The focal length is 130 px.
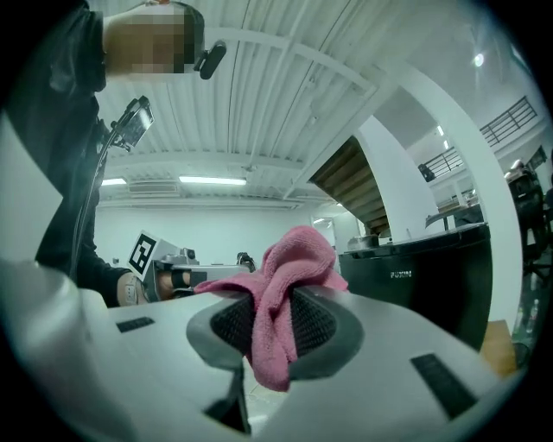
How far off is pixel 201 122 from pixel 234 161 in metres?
0.780

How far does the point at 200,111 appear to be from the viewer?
1.220 m

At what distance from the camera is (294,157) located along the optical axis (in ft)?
7.480

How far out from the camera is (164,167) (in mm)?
1912

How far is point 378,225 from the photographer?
2.740 metres

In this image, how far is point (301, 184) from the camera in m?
2.744

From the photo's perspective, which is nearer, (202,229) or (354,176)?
(354,176)

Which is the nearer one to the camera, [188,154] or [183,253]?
[183,253]

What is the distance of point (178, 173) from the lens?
213.9 centimetres

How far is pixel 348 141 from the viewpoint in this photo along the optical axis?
1684mm

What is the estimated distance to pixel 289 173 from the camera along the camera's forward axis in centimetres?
271.8

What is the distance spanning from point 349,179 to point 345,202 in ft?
2.106

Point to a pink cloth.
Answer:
[289,260]

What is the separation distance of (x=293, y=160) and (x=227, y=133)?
1262 millimetres

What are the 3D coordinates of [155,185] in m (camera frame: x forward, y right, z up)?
(2.149, -2.482, 0.665)

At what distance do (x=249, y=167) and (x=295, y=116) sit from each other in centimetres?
99.2

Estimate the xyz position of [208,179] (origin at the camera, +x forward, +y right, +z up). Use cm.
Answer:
(200.5, -109.2, 61.5)

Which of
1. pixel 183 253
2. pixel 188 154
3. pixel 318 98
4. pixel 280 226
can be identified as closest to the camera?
pixel 183 253
